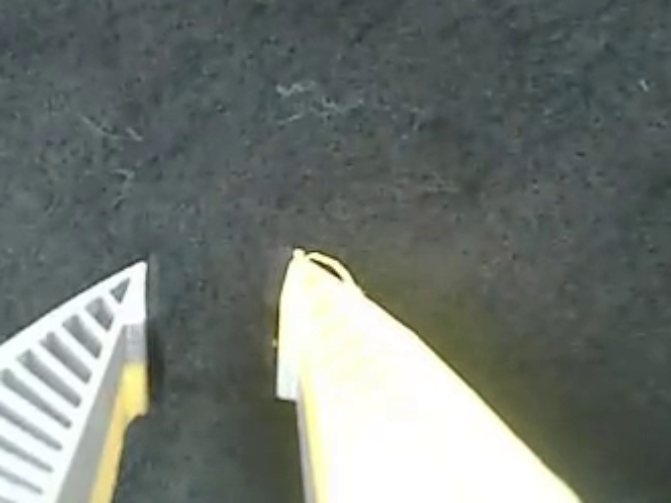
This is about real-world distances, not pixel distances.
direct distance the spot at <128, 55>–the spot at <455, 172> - 6 centimetres
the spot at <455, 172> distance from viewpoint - 15 centimetres
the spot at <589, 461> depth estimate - 15 centimetres
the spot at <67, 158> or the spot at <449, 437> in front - The spot at <449, 437>
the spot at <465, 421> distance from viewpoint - 10 centimetres
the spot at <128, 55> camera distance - 15 centimetres
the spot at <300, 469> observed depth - 15 centimetres
